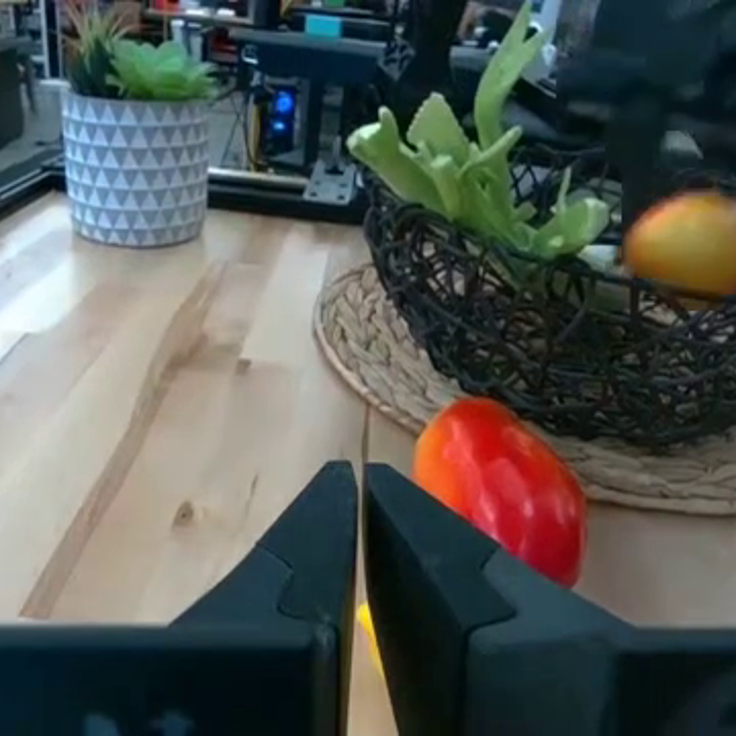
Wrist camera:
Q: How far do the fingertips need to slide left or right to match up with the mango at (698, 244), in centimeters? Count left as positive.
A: -17.7
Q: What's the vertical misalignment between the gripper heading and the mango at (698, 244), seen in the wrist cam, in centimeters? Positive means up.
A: +0.8
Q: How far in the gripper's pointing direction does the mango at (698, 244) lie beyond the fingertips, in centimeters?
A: 21.6
